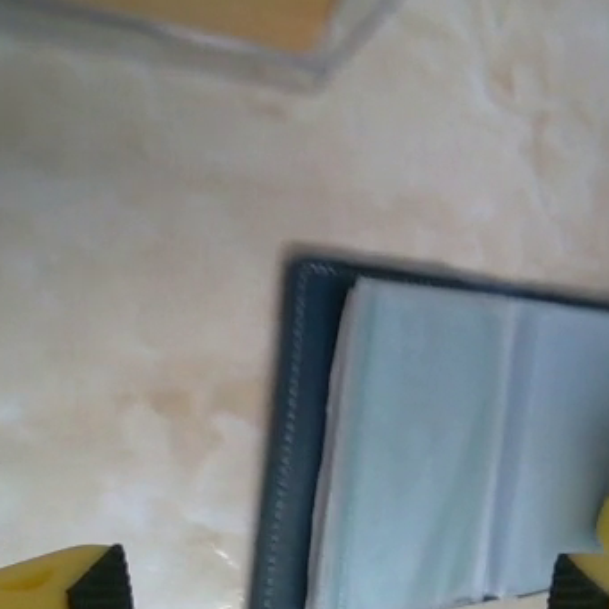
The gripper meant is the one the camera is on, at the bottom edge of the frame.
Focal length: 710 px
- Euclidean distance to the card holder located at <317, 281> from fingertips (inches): 4.0
